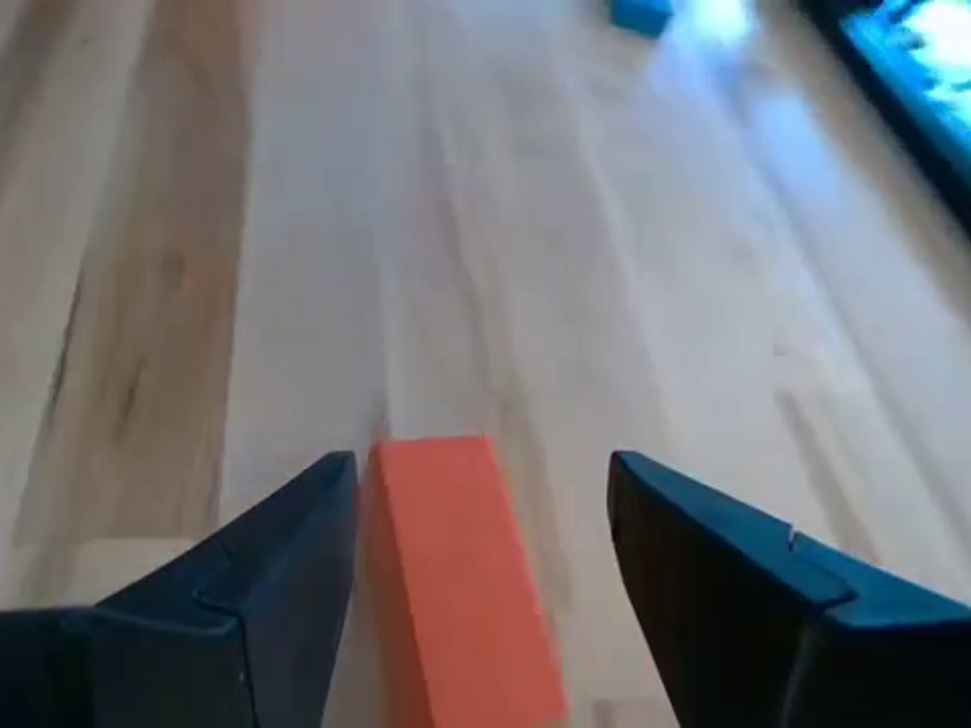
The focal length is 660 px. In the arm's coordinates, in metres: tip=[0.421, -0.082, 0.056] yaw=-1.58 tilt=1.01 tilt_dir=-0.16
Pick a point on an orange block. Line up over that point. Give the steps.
Orange block: at (472, 674)
Spot straight below the gripper: (449, 541)
Offset right in the picture: about 0.003 m
Offset up in the picture: about -0.025 m
Picture right, in the arm's axes = (cos(yaw), sin(yaw)) = (cos(-1.58), sin(-1.58)) = (-0.009, -1.000)
Picture up, in the arm's axes = (-sin(yaw), cos(yaw)) = (1.000, -0.009)
Move = offset right * picture right + offset up * picture up = 0.003 * (-0.009, -1.000) + (-0.025) * (1.000, -0.009) = (-0.025, -0.003) m
New position = tip + move = (0.421, -0.082) + (-0.025, -0.003) = (0.396, -0.085) m
Distance to move = sqrt((-0.025)^2 + (-0.003)^2) = 0.025 m
Lined up before moving (within 0.02 m)? 0.025 >= 0.02, so no
